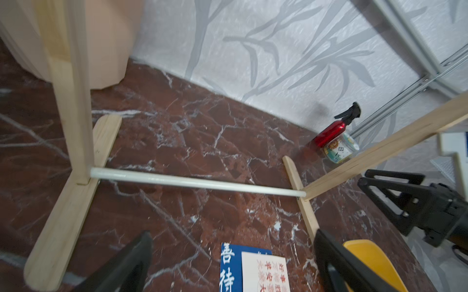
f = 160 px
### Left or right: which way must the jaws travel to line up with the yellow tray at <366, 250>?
Right

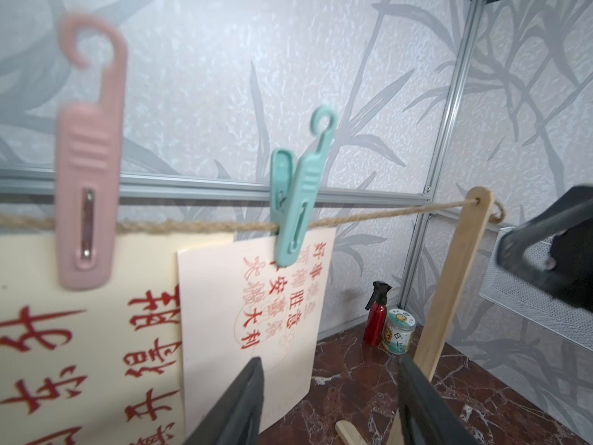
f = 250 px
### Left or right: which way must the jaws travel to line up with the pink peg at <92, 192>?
Left

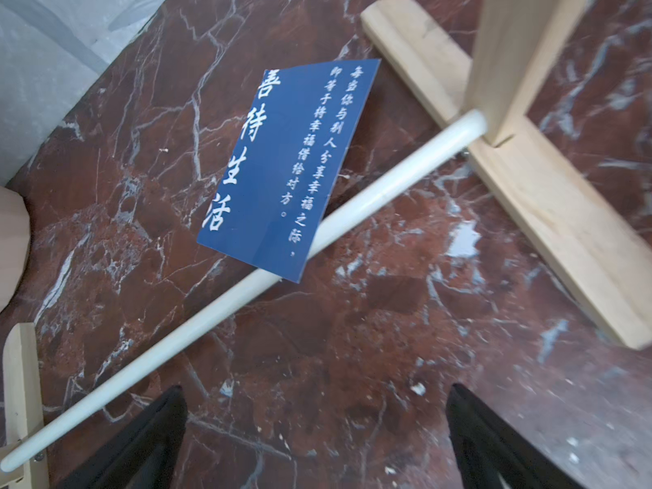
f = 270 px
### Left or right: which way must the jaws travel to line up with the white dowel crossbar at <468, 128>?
Right

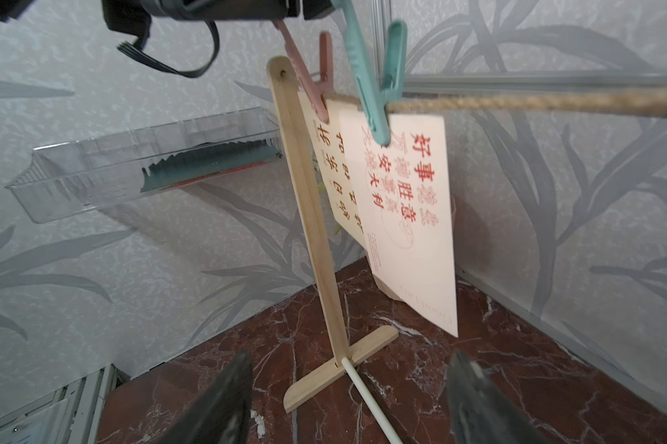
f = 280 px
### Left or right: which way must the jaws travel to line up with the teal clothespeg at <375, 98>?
Right

